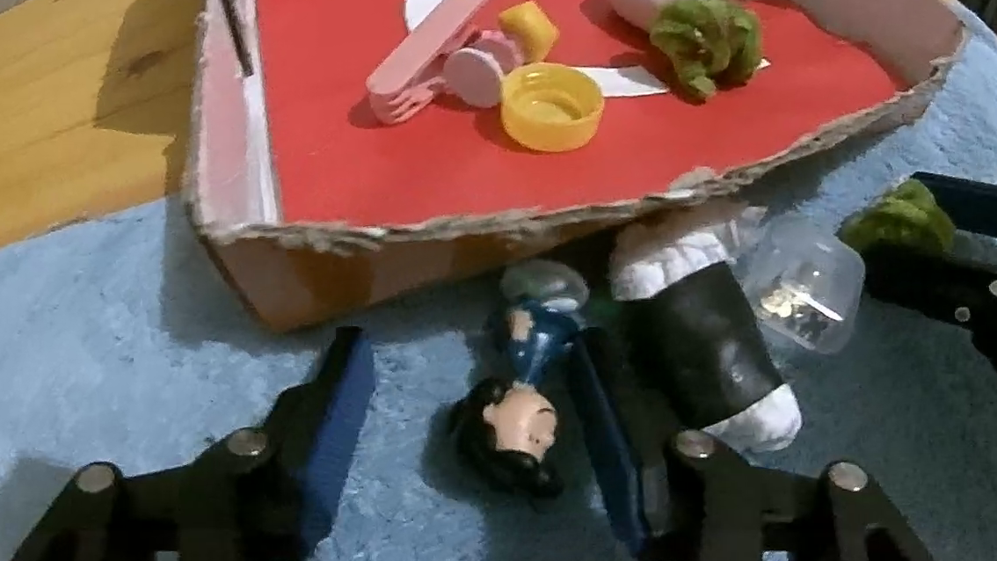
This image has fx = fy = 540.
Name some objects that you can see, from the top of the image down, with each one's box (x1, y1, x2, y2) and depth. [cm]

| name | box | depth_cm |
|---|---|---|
| yellow bottle cap | [500, 63, 604, 152] | 16.1 |
| black and white roll | [611, 207, 802, 451] | 11.1 |
| clear plastic lid | [741, 215, 865, 353] | 12.9 |
| small doll figurine | [451, 377, 563, 499] | 10.0 |

